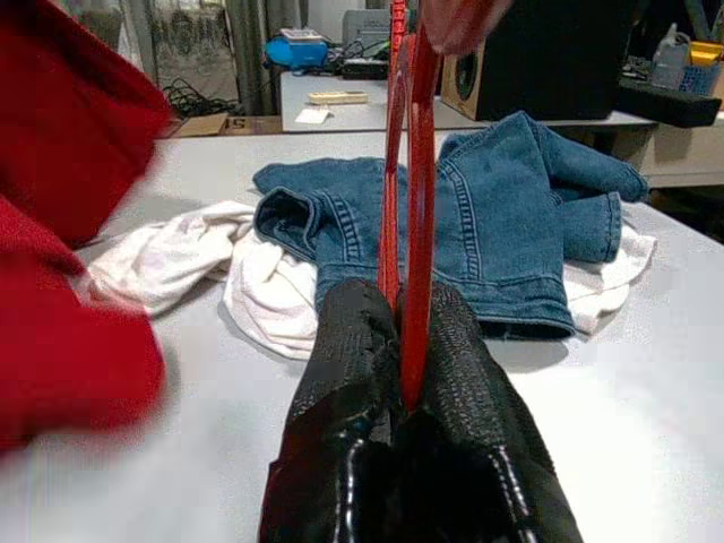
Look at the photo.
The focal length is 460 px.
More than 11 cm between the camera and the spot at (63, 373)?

yes

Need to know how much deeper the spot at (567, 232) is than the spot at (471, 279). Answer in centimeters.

The spot at (567, 232) sits 5.0 cm further back.

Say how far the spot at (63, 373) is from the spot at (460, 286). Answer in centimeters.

They're about 21.8 cm apart.

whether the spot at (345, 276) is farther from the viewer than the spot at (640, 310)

no

